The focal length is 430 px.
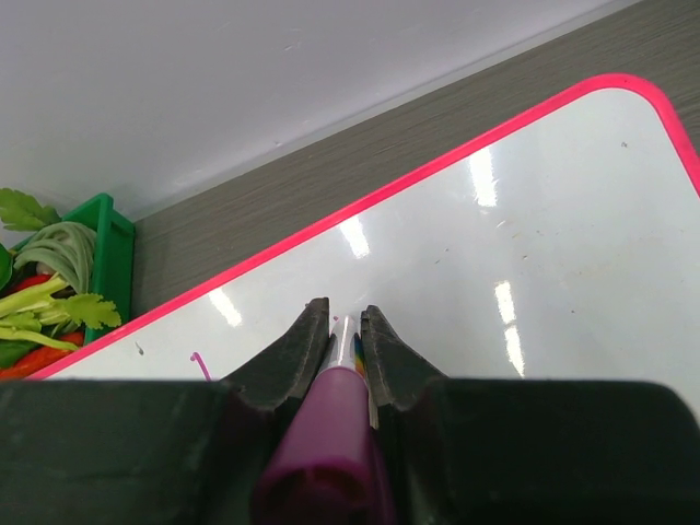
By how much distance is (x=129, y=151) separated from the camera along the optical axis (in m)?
0.556

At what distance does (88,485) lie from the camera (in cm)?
2.9

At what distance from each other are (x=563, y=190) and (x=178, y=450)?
0.603 ft

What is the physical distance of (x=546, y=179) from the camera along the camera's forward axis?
0.589 ft

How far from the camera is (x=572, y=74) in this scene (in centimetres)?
41.8

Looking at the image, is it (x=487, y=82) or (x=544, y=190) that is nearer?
(x=544, y=190)

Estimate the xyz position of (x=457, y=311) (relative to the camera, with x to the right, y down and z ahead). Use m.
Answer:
(0.048, 0.022, 0.193)

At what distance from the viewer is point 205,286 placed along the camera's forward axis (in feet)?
0.715

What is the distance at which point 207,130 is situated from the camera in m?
0.543

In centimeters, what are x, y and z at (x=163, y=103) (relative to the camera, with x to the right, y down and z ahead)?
(-22.1, -18.7, 50.0)

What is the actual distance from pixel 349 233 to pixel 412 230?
1.15 inches

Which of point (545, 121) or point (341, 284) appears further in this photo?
point (341, 284)

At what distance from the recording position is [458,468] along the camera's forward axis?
3.1 centimetres

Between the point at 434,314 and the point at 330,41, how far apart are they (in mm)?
377

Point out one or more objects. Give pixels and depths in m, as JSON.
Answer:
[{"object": "small pink stroke", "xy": [199, 360], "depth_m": 0.225}, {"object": "marker", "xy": [328, 438], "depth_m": 0.063}, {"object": "whiteboard", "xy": [526, 253], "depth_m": 0.185}]

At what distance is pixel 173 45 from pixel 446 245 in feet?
1.324

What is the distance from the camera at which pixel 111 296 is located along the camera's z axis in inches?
19.52

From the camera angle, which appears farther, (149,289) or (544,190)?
(149,289)
